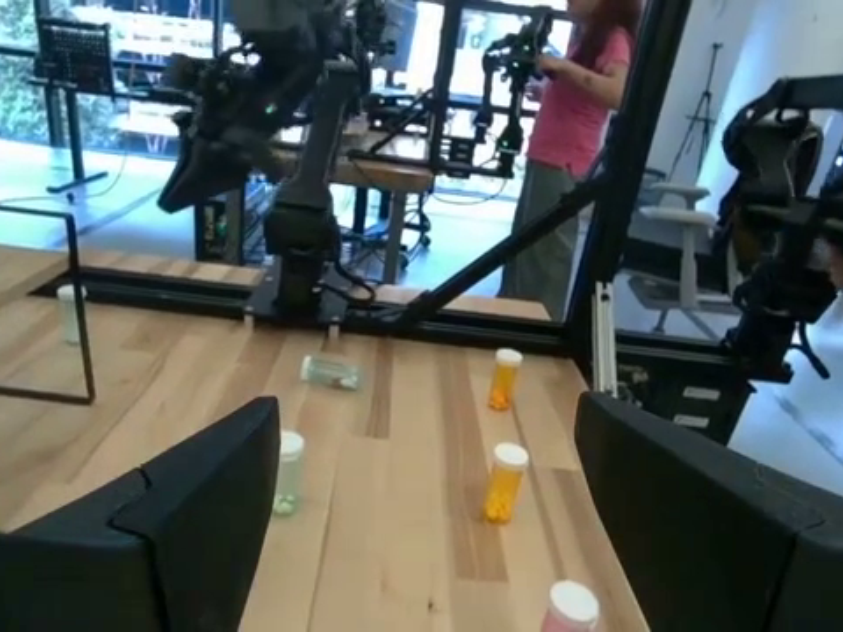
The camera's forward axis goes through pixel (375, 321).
where's the bottle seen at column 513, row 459 relative to the fingertips? xyz in m, axes x right, y down, z forward (0.094, 0.085, 0.322)
